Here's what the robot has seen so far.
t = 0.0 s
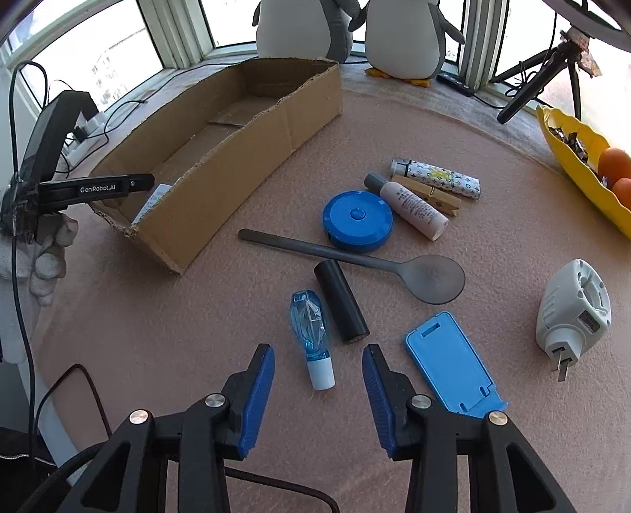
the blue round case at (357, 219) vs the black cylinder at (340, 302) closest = black cylinder
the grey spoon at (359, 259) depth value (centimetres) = 17.0
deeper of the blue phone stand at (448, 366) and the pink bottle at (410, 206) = pink bottle
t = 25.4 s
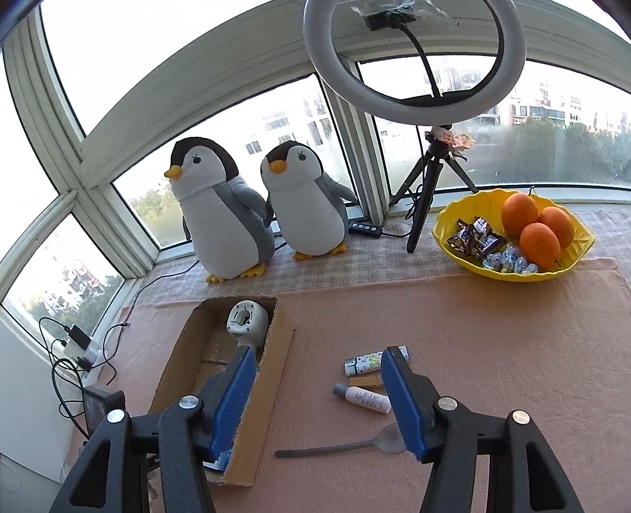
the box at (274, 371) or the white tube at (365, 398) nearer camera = white tube
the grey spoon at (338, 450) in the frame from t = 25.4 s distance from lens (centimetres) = 23.3
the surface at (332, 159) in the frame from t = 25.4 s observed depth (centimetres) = 48.8
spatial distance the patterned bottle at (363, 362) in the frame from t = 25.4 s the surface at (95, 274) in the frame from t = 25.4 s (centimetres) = 78.6
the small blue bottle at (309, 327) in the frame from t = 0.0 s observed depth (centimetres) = 13.3
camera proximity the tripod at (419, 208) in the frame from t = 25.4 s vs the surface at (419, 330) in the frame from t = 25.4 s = surface at (419, 330) in the frame from t = 25.4 s
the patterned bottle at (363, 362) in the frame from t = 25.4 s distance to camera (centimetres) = 30.0
